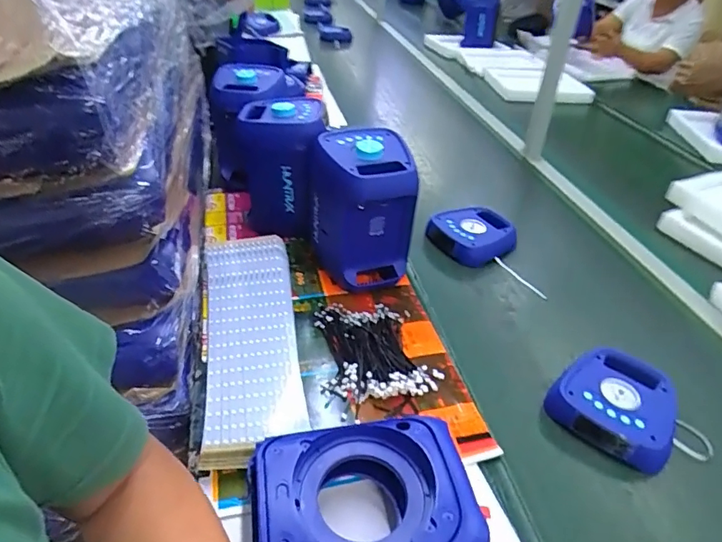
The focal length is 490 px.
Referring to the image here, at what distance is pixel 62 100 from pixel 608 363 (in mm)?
772

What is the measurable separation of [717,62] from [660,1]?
736mm

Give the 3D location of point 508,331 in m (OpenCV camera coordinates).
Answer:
(0.267, 0.110, 0.887)

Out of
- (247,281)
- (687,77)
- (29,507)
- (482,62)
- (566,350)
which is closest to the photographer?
(29,507)

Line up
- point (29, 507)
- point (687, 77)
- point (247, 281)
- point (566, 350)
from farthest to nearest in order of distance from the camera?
point (687, 77), point (566, 350), point (247, 281), point (29, 507)

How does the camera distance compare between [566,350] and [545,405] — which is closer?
[545,405]

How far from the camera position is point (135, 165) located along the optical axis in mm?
544

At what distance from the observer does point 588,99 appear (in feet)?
5.060

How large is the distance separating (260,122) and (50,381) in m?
0.679

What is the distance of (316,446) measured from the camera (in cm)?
53.9

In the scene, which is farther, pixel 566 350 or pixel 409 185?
pixel 566 350

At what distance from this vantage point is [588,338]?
1.049 meters

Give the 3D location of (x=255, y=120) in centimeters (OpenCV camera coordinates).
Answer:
(-18.3, -26.2, 84.9)

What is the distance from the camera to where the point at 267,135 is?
0.860 meters

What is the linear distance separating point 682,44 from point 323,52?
127.4 centimetres

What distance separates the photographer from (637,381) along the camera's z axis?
0.712 metres

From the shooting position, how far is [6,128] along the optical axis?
460 mm

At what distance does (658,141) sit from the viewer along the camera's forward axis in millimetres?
1560

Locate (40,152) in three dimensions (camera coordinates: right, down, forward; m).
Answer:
(-0.313, -0.116, 0.476)

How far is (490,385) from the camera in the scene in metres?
0.927

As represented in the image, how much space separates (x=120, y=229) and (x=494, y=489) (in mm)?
554

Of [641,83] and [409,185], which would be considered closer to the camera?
[409,185]

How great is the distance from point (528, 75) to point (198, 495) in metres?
1.690
